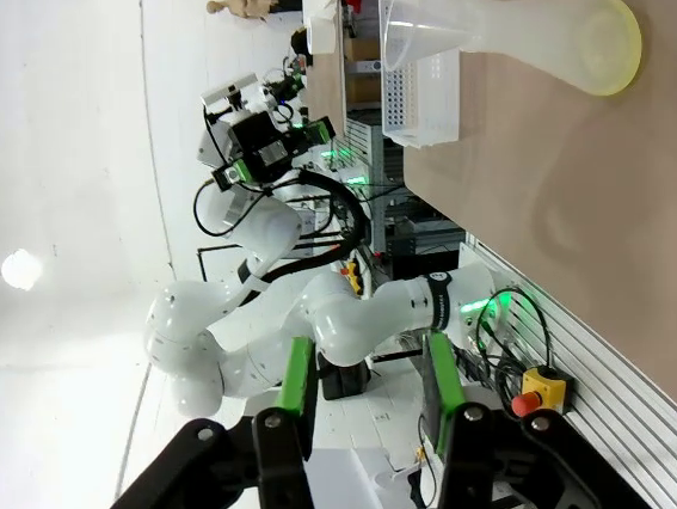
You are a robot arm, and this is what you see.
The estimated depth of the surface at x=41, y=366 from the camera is 129.5 inches.
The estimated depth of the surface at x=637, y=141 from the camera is 12.7 inches.
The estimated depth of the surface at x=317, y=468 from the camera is 51.5 inches.
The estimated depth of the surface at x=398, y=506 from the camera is 42.4 inches.
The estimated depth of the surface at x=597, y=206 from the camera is 15.5 inches.
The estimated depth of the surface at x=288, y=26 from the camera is 150.0 inches.
